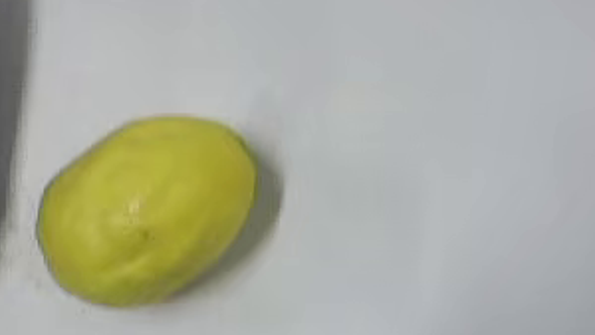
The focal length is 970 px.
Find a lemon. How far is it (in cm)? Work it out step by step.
Position in the image: (143, 211)
Opposite edges: (53, 278), (244, 143)
Apparent size = sqrt((244 - 53)**2 + (278 - 143)**2) = 234 px
True size ~ 8.1 cm
Distance = focal length * true size / apparent size = 970 * 8.1 / 234 = 33.6 cm
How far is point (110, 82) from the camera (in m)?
0.378
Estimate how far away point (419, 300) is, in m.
0.382
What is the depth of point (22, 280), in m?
0.374
